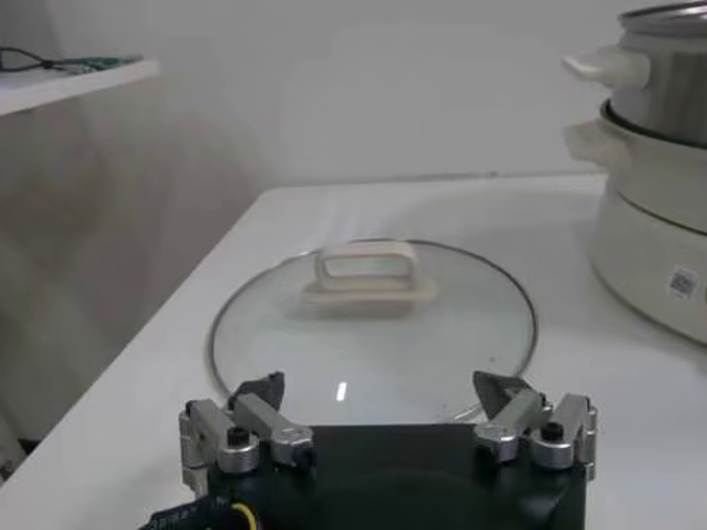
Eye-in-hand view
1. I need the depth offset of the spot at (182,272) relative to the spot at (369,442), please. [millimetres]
It's 733 millimeters farther away.
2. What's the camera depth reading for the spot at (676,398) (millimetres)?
Close to 314 millimeters.
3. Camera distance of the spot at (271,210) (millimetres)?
Depth: 684 millimeters.
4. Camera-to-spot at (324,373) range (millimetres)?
Close to 367 millimeters.
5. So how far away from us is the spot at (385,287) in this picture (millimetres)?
Roughly 407 millimeters from the viewpoint.
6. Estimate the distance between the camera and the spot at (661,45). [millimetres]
309 millimeters, roughly.
